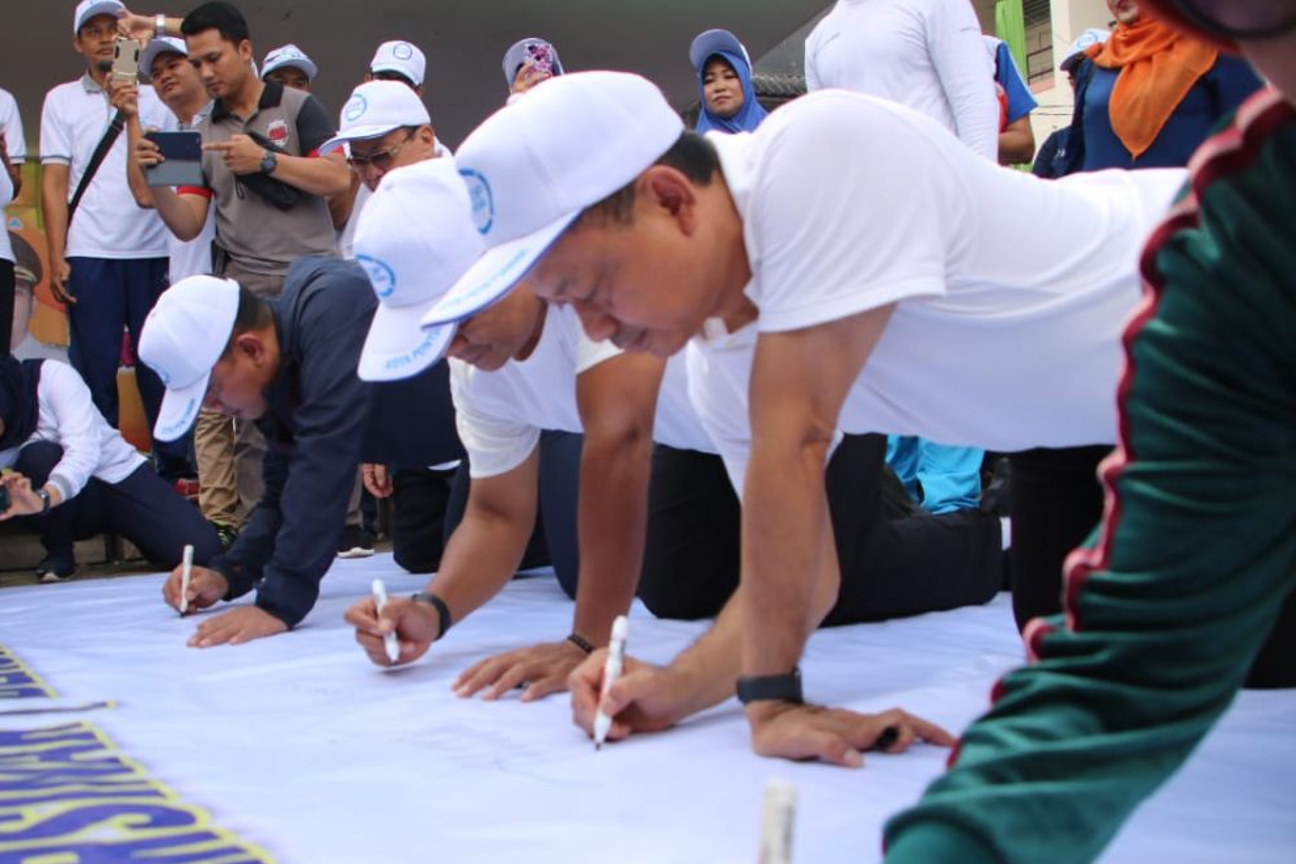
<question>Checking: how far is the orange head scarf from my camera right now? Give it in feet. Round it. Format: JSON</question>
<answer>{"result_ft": 14}</answer>
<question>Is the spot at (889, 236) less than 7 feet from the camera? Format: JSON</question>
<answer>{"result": false}</answer>
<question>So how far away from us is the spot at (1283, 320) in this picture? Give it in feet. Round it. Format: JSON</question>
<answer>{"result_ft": 7}</answer>
